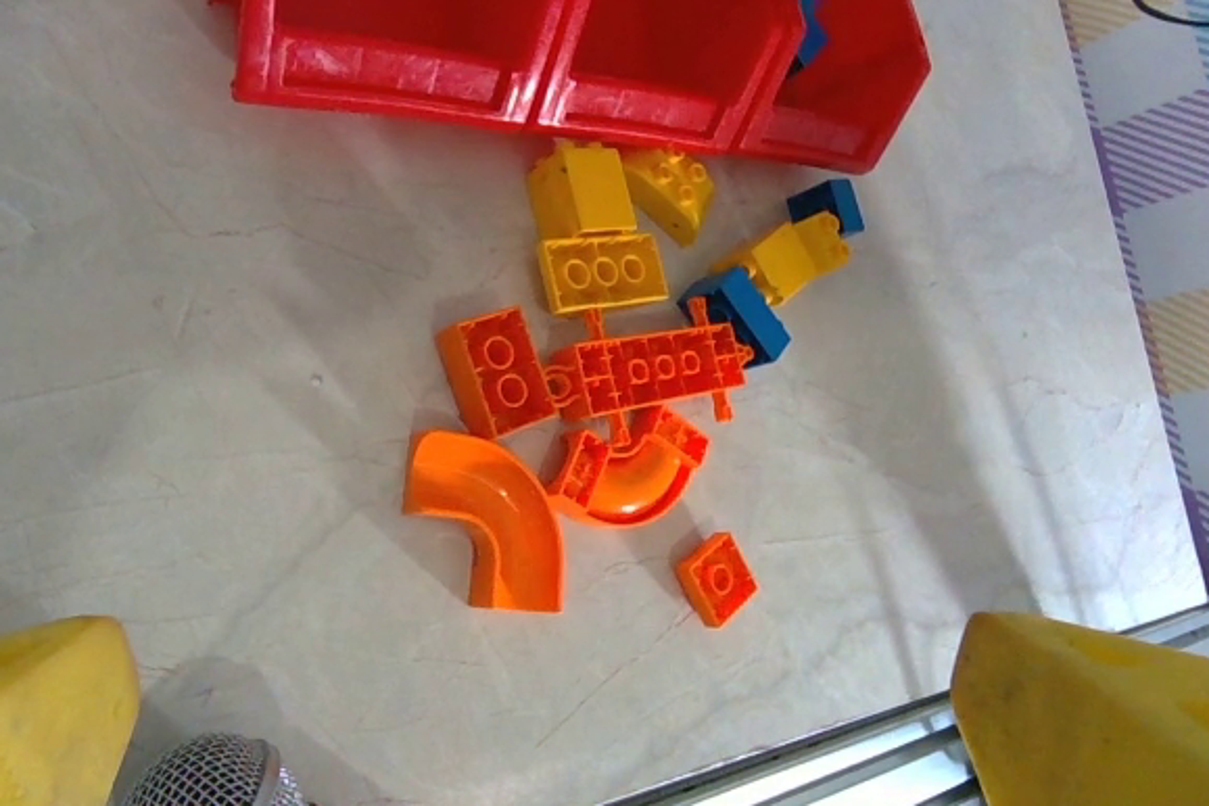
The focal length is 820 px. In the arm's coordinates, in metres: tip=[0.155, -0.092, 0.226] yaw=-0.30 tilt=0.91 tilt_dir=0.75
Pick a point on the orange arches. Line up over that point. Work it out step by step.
Orange arches: at (491, 518)
Spot straight below the gripper: (182, 620)
Offset right in the picture ≈ 0.107 m
Offset up in the picture ≈ 0.037 m
Picture right, in the arm's axes = (cos(yaw), sin(yaw)) = (cos(-0.30), sin(-0.30)) = (0.955, -0.296)
Picture up, in the arm's axes = (-sin(yaw), cos(yaw)) = (0.296, 0.955)
Move = offset right × picture right + offset up × picture up = 0.107 × (0.955, -0.296) + 0.037 × (0.296, 0.955) = (0.113, 0.004) m
New position = tip + move = (0.155, -0.092) + (0.113, 0.004) = (0.268, -0.088) m
Distance to move = √(0.113² + 0.004²) = 0.113 m
Lined up already (within 0.02 m)? 0.113 ≥ 0.02, so no
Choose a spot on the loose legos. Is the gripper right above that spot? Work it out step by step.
Loose legos: at (610, 358)
Spot straight below the gripper: (182, 620)
Offset right in the picture ≈ 0.161 m
Offset up in the picture ≈ 0.108 m
Picture right, in the arm's axes = (cos(yaw), sin(yaw)) = (cos(-0.30), sin(-0.30)) = (0.955, -0.296)
Picture up, in the arm's axes = (-sin(yaw), cos(yaw)) = (0.296, 0.955)
Move = offset right × picture right + offset up × picture up = 0.161 × (0.955, -0.296) + 0.108 × (0.296, 0.955) = (0.186, 0.055) m
New position = tip + move = (0.155, -0.092) + (0.186, 0.055) = (0.341, -0.037) m
Distance to move = √(0.186² + 0.055²) = 0.194 m
Lined up (within 0.02 m)? 0.194 ≥ 0.02, so no
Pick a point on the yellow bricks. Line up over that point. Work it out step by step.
Yellow bricks: at (602, 270)
Spot straight below the gripper: (182, 620)
Offset right in the picture ≈ 0.157 m
Offset up in the picture ≈ 0.148 m
Picture right, in the arm's axes = (cos(yaw), sin(yaw)) = (cos(-0.30), sin(-0.30)) = (0.955, -0.296)
Picture up, in the arm's axes = (-sin(yaw), cos(yaw)) = (0.296, 0.955)
Move = offset right × picture right + offset up × picture up = 0.157 × (0.955, -0.296) + 0.148 × (0.296, 0.955) = (0.194, 0.095) m
New position = tip + move = (0.155, -0.092) + (0.194, 0.095) = (0.349, 0.003) m
Distance to move = √(0.194² + 0.095²) = 0.216 m
Lined up already (within 0.02 m)? 0.216 ≥ 0.02, so no
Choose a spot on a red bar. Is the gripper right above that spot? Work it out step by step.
Red bar: at (214, 796)
Spot straight below the gripper: (182, 620)
Offset right in the picture ≈ 0.005 m
Offset up in the picture ≈ -0.044 m
Picture right, in the arm's axes = (cos(yaw), sin(yaw)) = (cos(-0.30), sin(-0.30)) = (0.955, -0.296)
Picture up, in the arm's axes = (-sin(yaw), cos(yaw)) = (0.296, 0.955)
Move = offset right × picture right + offset up × picture up = 0.005 × (0.955, -0.296) + (-0.044) × (0.296, 0.955) = (-0.008, -0.043) m
New position = tip + move = (0.155, -0.092) + (-0.008, -0.043) = (0.147, -0.135) m
Distance to move = √((-0.008)² + (-0.043)²) = 0.044 m
Lined up (within 0.02 m)? 0.044 ≥ 0.02, so no
